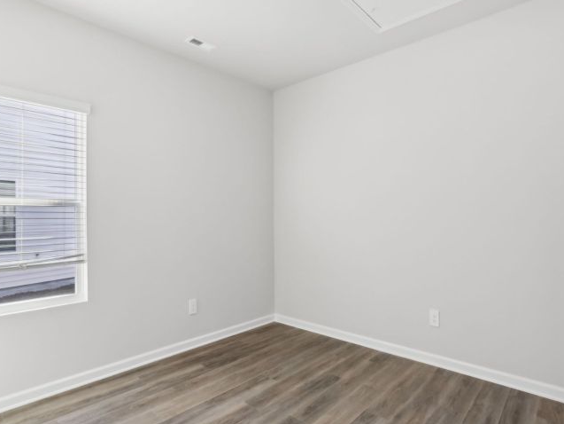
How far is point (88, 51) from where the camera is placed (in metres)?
2.65

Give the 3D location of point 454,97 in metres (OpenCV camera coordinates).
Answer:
(1.36, -0.91, 2.86)

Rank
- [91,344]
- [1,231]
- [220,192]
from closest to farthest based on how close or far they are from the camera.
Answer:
[1,231], [91,344], [220,192]

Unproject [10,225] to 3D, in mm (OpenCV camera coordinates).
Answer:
(-1799, 92, 2269)

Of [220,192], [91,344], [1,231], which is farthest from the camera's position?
[220,192]

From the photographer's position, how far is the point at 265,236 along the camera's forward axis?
161 inches

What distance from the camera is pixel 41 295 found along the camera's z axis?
7.97ft

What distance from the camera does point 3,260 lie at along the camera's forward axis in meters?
2.24

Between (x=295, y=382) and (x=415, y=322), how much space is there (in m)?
1.17

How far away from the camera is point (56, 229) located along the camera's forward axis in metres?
2.50

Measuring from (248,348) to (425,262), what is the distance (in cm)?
178

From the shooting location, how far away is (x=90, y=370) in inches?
103

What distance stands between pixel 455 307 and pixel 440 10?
7.32 feet

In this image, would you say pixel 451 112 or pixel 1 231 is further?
pixel 451 112

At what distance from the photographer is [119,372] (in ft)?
9.04

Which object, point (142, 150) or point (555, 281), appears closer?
point (555, 281)

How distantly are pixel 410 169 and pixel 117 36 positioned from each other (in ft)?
8.76

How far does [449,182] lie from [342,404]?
1860mm

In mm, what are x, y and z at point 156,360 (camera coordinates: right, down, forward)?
(-1092, 1286, 3002)

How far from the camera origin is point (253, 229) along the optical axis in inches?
156

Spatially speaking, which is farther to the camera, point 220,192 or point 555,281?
point 220,192

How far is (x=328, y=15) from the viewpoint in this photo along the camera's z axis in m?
2.65

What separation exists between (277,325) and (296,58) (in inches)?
111
